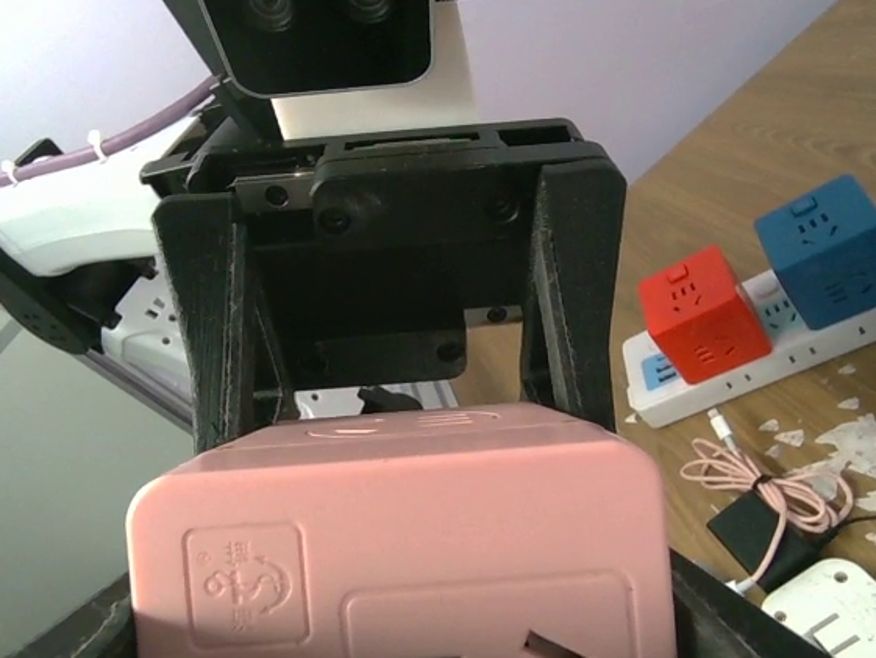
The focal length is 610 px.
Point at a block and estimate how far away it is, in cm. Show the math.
Location: (828, 244)
Endpoints: (805, 196), (862, 312)
Apparent span = √((862 - 805)² + (312 - 196)²) = 129 px
Physical span ≈ 7.9 cm
Distance = focal length · physical span / apparent span = 610 · 7.9 / 129 = 37.4 cm
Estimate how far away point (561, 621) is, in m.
0.07
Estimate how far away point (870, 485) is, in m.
0.34
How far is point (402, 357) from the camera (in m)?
0.18
